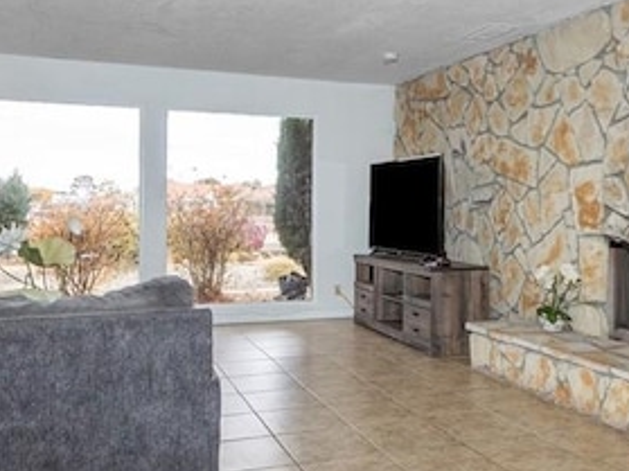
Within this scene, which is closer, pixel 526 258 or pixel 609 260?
pixel 609 260

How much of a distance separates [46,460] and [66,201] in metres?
4.75

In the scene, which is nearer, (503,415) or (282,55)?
(503,415)

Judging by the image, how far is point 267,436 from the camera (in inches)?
144

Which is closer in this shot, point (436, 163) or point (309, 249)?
point (436, 163)

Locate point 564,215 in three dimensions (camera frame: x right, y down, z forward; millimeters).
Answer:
(1771, -147, 4699)

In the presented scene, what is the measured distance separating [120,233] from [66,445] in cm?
468

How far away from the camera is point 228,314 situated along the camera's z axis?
23.1 ft

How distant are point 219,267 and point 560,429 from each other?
164 inches

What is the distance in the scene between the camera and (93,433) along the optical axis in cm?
217

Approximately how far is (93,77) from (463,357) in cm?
418

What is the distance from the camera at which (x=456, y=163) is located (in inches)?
242

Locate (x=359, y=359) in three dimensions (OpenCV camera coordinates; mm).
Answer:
(368, 948, 5392)

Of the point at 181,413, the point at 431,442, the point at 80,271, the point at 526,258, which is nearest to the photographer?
the point at 181,413

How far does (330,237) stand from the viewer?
24.0 ft

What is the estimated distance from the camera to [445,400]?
425 cm

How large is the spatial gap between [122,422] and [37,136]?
4.94 metres

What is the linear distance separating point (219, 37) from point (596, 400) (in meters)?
3.68

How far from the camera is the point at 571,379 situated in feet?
12.9

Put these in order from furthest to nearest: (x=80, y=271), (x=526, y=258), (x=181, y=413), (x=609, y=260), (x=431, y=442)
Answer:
(x=80, y=271)
(x=526, y=258)
(x=609, y=260)
(x=431, y=442)
(x=181, y=413)

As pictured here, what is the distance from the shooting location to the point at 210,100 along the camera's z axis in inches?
269

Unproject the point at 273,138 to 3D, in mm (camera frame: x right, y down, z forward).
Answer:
(-404, -1027, 7188)

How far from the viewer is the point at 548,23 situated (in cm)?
466
